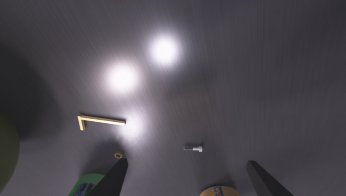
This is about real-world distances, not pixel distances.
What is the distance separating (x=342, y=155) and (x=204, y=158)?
0.189 metres

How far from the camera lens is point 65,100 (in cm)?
14.3

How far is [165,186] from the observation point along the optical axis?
0.726ft

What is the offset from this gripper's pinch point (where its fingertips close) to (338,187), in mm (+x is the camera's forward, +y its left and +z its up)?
(119, -265, -100)

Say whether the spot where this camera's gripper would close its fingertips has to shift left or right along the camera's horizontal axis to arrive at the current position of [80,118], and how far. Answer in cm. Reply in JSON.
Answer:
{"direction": "left", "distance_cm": 11.7}

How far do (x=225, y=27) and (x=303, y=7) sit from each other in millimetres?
59

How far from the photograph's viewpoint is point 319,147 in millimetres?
172

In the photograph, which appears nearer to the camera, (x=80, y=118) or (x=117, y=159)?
(x=80, y=118)

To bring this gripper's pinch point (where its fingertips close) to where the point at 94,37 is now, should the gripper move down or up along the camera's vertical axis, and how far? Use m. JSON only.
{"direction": "up", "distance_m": 0.101}

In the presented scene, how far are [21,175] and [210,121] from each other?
1.035 feet

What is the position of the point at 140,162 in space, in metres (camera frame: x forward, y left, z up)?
(0.192, 0.047, -0.094)

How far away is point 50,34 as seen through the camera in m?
0.112

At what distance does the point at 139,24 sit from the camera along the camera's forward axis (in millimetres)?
108

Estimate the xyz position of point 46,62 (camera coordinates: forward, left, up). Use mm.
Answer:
(123, 120, 34)

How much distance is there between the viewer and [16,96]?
0.142 metres

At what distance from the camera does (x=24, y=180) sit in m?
0.219

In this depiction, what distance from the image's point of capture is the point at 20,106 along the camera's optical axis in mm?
148

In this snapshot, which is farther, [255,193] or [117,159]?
[255,193]

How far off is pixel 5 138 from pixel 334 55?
316 mm

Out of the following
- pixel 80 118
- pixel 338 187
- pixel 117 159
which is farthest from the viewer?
pixel 338 187

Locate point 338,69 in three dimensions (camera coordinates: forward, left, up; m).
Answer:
(0.122, -0.156, 0.027)

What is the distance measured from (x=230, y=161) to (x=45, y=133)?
25.3cm

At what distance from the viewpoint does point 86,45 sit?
0.116 meters

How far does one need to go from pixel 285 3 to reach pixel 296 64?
0.054 m

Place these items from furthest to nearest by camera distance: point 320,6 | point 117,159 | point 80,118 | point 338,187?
point 338,187, point 117,159, point 80,118, point 320,6

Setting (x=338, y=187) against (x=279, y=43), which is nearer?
(x=279, y=43)

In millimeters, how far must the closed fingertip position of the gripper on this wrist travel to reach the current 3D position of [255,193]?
225
